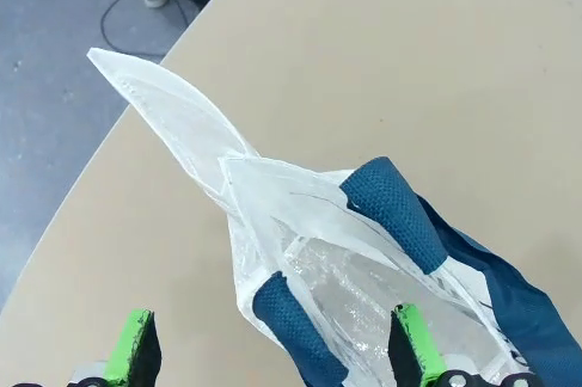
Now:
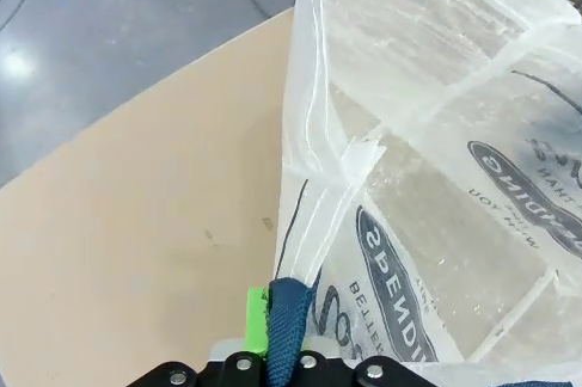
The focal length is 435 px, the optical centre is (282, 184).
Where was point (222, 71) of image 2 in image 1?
[47, 274]
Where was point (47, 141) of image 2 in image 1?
[5, 273]
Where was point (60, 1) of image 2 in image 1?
out of view
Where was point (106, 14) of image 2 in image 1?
[4, 132]
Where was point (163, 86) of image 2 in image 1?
[12, 303]
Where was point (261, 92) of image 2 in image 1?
[84, 285]
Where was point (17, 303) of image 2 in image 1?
out of view
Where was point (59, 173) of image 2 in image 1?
out of view
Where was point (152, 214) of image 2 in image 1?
out of view
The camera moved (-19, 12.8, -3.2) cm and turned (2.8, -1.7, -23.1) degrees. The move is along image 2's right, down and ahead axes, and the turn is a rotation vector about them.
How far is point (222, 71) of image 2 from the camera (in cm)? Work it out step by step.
Same point in image 1: (47, 274)
Lens distortion: too large to triangulate
Depth by eye ≈ 43.3 cm
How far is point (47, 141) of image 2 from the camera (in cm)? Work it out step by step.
Same point in image 1: (5, 273)
Lens distortion: too large to triangulate
Depth by eye ≈ 140.0 cm
